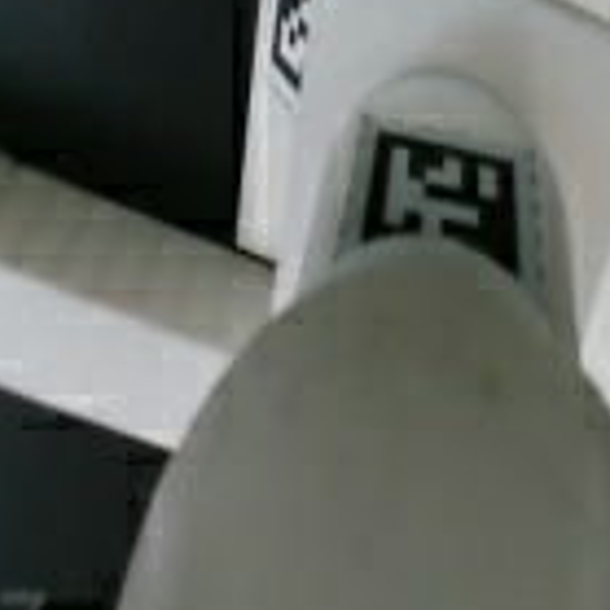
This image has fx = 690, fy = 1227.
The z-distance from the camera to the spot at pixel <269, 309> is 185 mm.
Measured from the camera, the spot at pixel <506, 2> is 112 mm away.
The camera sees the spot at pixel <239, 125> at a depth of 190 mm.
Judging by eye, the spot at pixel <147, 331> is 173 mm from the camera.
